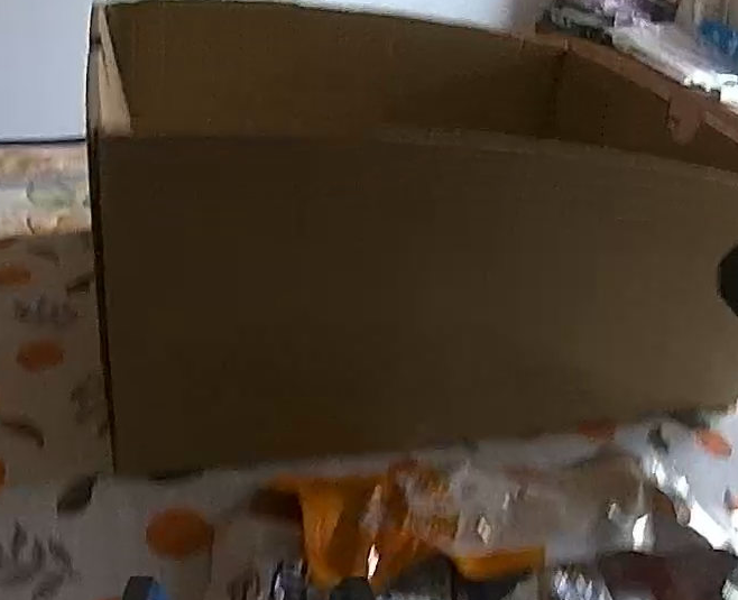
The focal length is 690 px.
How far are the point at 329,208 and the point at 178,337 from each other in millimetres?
57

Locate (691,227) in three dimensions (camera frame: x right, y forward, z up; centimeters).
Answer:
(11.9, 23.5, 3.1)

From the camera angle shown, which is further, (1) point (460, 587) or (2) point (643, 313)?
(2) point (643, 313)

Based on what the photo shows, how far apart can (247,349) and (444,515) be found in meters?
0.08

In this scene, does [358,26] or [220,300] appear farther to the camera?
[358,26]

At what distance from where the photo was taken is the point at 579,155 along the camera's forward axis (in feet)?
0.65

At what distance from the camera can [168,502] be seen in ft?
0.70

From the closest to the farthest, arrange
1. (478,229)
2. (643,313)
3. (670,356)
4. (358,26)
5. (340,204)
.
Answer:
(340,204) < (478,229) < (643,313) < (670,356) < (358,26)

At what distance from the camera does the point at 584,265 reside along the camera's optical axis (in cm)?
22.7

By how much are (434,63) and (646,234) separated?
23.3cm

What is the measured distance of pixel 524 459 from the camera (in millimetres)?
266

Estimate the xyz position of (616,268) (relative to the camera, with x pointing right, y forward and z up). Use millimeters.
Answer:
(88, 234, 13)

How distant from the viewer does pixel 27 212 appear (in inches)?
35.46

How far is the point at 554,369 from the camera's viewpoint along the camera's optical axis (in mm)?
257

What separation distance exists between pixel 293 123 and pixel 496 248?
232 mm

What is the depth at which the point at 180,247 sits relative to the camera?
0.17m

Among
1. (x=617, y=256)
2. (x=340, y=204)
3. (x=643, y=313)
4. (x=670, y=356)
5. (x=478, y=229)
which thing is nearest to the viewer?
(x=340, y=204)

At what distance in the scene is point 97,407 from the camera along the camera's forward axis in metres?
0.24

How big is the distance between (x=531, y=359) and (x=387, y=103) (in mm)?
230

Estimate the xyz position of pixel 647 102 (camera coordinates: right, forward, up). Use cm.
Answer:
(16.8, 37.9, 12.2)

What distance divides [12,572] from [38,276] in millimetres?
179

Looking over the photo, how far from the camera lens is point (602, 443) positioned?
0.28 m

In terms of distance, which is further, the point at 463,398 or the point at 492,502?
the point at 463,398
